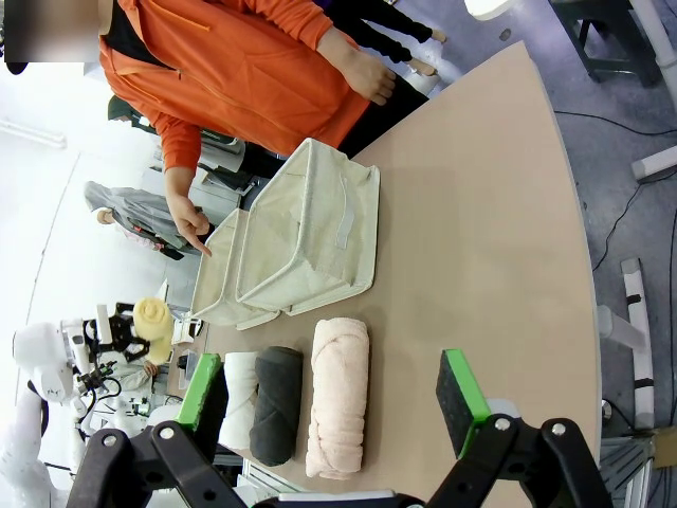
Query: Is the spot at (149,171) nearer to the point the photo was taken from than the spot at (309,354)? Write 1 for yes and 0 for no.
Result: 0
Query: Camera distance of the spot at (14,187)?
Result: 406.7 centimetres
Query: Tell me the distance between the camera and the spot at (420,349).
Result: 44.9 centimetres
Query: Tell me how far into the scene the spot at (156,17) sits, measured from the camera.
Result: 53.5 centimetres
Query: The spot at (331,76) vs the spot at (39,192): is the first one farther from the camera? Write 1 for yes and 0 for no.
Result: 0
